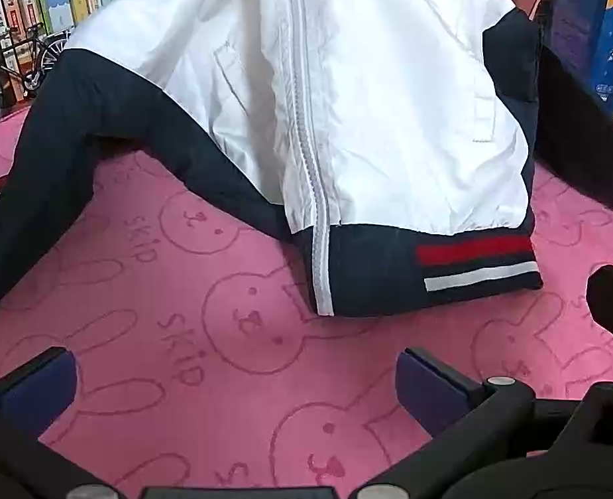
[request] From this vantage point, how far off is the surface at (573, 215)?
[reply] 36.5 cm
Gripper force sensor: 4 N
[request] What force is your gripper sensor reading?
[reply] My gripper force sensor reads 4 N.
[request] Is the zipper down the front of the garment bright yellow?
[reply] No, it's whitish-grey.
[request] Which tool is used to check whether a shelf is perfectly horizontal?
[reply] A spirit level.
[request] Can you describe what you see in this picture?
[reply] A white and navy zip-up jacket lies on a pink surface printed with rabbits, with dark gripper parts in the foreground and books at the back.
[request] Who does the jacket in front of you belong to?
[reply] I can't tell who owns the jacket from a photo.
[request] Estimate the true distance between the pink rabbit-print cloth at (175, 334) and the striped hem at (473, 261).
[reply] 18.9 cm
